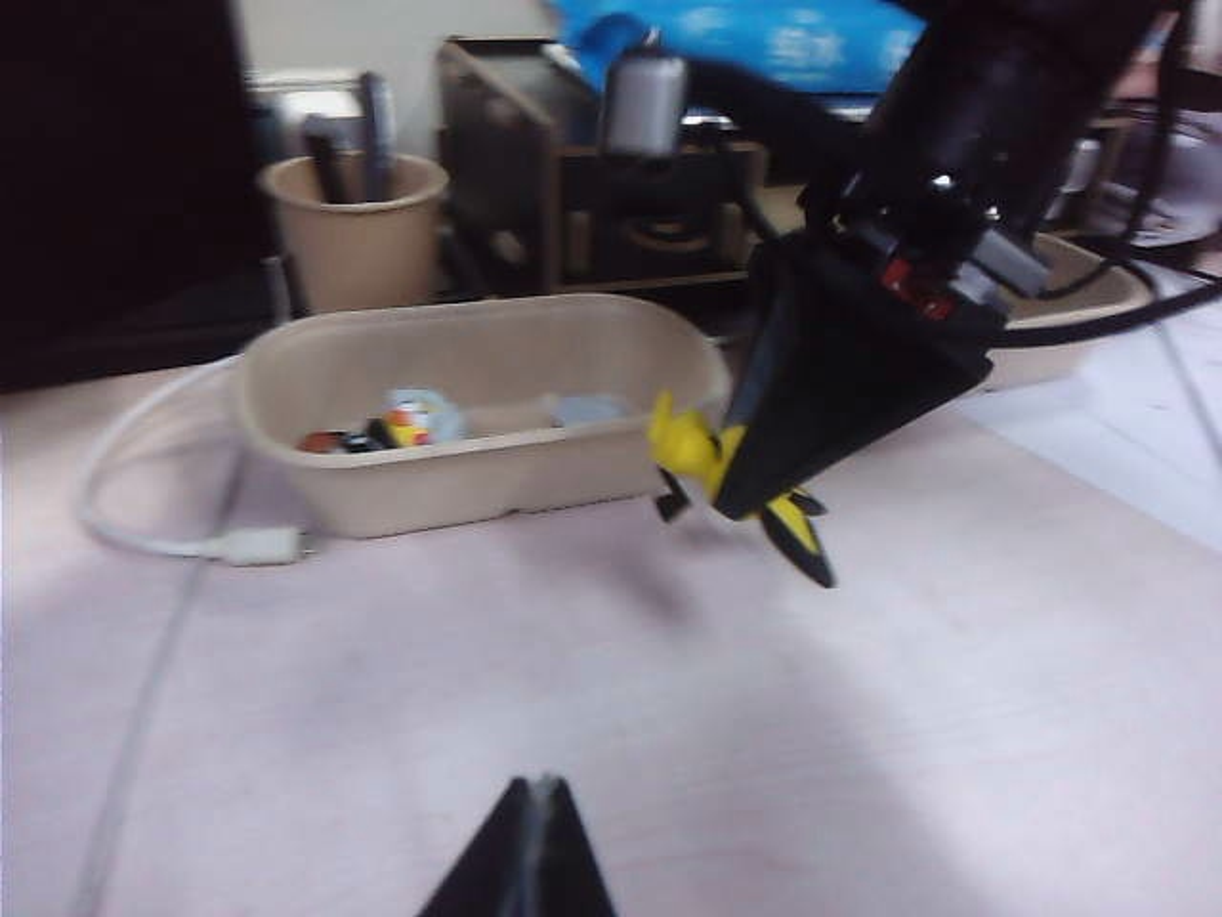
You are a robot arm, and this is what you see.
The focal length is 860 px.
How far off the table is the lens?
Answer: roughly 8.5 inches
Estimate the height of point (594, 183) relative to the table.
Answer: roughly 3.7 inches
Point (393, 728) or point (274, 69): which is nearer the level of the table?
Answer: point (393, 728)
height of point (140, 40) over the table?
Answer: roughly 5.9 inches
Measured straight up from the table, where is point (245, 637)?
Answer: roughly 0.0 inches
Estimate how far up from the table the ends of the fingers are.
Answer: roughly 5.1 inches
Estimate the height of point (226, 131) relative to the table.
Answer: roughly 4.3 inches
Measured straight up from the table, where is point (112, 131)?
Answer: roughly 4.7 inches
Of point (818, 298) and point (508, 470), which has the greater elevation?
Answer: point (818, 298)
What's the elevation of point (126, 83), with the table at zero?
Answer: roughly 5.3 inches
